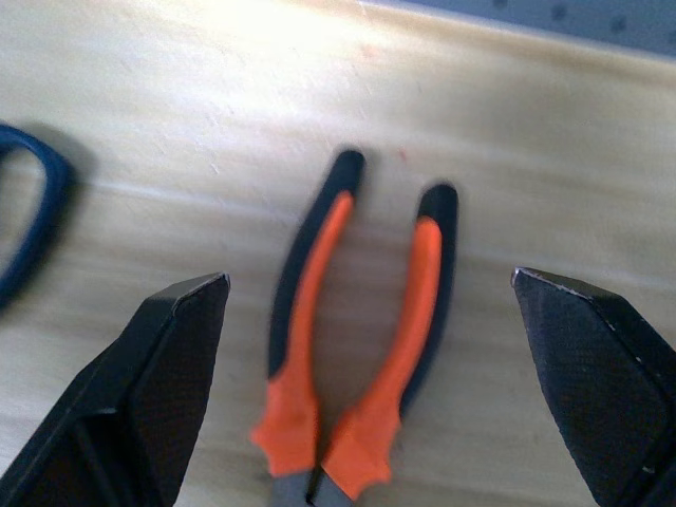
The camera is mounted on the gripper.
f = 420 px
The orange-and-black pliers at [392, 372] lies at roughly 12.8 centimetres from the camera.
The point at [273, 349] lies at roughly 12.9 centimetres from the camera.
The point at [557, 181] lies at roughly 16.6 centimetres from the camera.
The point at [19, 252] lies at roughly 13.4 centimetres from the camera.
